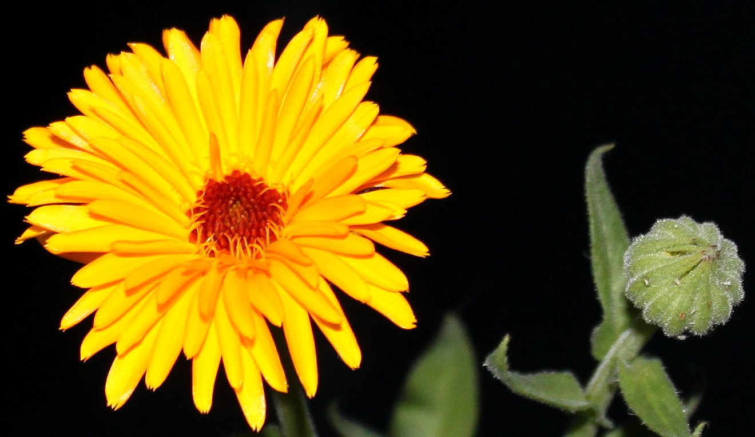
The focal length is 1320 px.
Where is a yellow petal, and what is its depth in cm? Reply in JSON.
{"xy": [97, 238], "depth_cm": 18.7}
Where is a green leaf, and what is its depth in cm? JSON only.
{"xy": [606, 253], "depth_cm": 20.9}
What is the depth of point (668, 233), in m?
0.190
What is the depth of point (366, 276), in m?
0.186
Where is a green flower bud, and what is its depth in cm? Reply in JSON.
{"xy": [684, 276], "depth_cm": 18.8}
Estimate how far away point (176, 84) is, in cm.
19.7
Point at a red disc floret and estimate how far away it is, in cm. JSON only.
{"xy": [236, 214], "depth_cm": 21.0}
